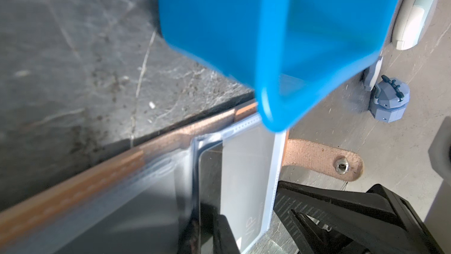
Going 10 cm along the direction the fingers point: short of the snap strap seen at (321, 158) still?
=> no
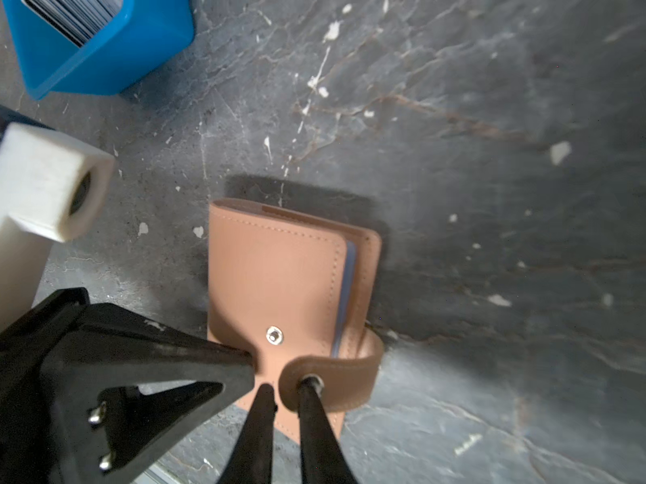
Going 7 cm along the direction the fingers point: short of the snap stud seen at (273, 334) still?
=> no
